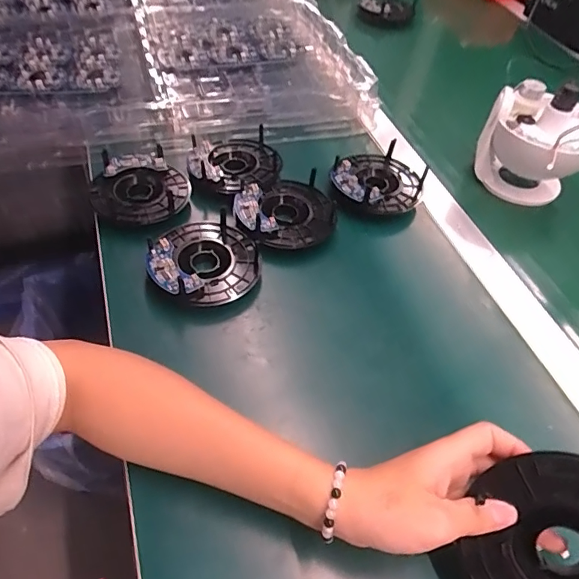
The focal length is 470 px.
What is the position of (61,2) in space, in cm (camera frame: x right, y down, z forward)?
(-33.8, -42.2, 69.8)

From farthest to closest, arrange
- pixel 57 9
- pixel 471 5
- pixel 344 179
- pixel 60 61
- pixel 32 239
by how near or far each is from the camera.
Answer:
pixel 471 5 > pixel 32 239 > pixel 57 9 > pixel 60 61 > pixel 344 179

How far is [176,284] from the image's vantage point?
39.4 centimetres

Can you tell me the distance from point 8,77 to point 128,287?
0.355 metres

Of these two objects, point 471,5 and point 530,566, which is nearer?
point 530,566

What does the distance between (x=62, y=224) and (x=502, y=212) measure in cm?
81.4

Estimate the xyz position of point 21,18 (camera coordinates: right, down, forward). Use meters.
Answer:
(-0.384, -0.385, 0.670)

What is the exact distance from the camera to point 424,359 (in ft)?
1.312

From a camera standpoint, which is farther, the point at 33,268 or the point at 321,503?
the point at 33,268

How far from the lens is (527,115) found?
0.549 meters

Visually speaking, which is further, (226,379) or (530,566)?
(226,379)

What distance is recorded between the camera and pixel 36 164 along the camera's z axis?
0.512 metres

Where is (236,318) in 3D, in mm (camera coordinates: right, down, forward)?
(-47, 26, 410)

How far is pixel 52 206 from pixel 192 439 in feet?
2.651

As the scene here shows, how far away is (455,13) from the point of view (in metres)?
1.263

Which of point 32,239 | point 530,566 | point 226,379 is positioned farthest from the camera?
point 32,239

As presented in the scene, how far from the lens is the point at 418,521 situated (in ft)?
0.783

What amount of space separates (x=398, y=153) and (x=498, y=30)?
33.24 inches

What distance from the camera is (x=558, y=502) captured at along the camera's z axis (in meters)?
0.254

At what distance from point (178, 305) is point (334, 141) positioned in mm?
340

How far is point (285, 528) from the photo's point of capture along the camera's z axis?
0.959 feet

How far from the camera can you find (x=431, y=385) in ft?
1.243

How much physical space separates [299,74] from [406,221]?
29.3cm
